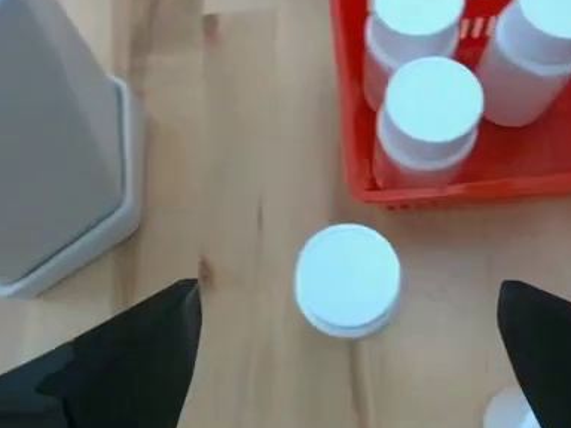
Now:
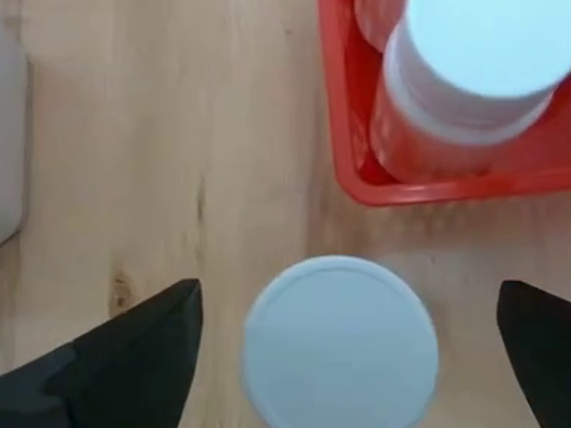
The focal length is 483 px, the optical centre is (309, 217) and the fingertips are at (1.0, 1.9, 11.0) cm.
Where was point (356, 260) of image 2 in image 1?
[357, 226]
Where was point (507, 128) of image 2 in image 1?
[447, 159]
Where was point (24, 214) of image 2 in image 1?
[142, 220]
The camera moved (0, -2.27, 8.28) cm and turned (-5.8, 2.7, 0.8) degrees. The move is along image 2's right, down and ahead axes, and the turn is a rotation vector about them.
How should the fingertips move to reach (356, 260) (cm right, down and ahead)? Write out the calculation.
Same point in image 1: (357, 226)
Lens distortion: small
Corrected for the turn = (357, 226) rotated by (5.8, -2.7, -0.8) degrees = (334, 177)
Shift in y = 177 - 260 = -83 px
Pixels from centre = 177 - 217 = -40 px
Depth = (focal length · move down - pixels from centre · move ahead) / shift = (483 · (-2.27) - (-40) · 8.28) / (-83) = (-1096.41 - (-331.2)) / (-83) = -765.21 / (-83) = 9.2 cm
Right of the camera = (x - centre x) · depth / focal length = (356 - 309) · 9.2 / 483 = 0.9 cm
Down from the camera = (y - centre y) · depth / focal length = (260 - 217) · 9.2 / 483 = 0.8 cm
From the fingertips = (right, down, depth) - fingertips = (0.9, 0.8, 9.2) - (1.0, 1.9, 11.0) = (-0.1, -1.1, -1.8) cm
Would the fingertips close on that exact spot? maybe
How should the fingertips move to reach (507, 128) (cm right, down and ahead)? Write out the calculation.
Same point in image 1: (447, 159)
Lens distortion: small
Corrected for the turn = (447, 159) rotated by (5.8, -2.7, -0.8) degrees = (424, 108)
Shift in x = 424 - 507 = -83 px
Pixels from centre = 424 - 309 = 115 px
Depth = (focal length · move right - pixels from centre · move ahead) / shift = (483 · 0 - 115 · 8.28) / (-83) = (0 - 952.2) / (-83) = -952.2 / (-83) = 11.5 cm
Right of the camera = (x - centre x) · depth / focal length = (507 - 309) · 11.5 / 483 = 4.7 cm
Down from the camera = (y - centre y) · depth / focal length = (128 - 217) · 11.5 / 483 = -2.1 cm
From the fingertips = (right, down, depth) - fingertips = (4.7, -2.1, 11.5) - (1.0, 1.9, 11.0) = (3.7, -4.0, 0.5) cm
Would the fingertips close on that exact spot? no
